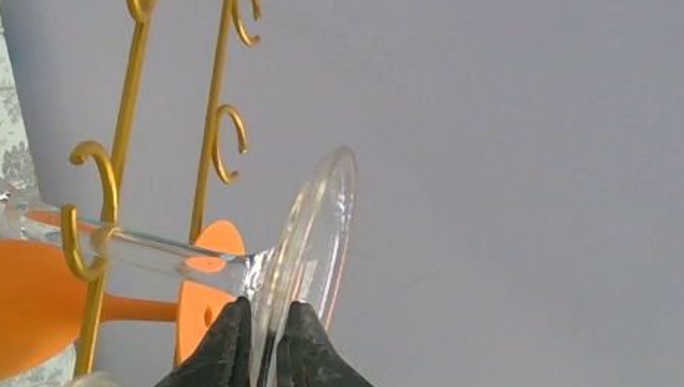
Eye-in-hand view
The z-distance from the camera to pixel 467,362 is 70.1 centimetres.
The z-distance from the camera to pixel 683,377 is 67.1 centimetres.
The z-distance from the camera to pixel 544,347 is 68.2 centimetres.
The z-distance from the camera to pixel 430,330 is 69.5 centimetres.
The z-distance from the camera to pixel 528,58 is 59.8 centimetres.
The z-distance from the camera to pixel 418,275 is 67.7 centimetres.
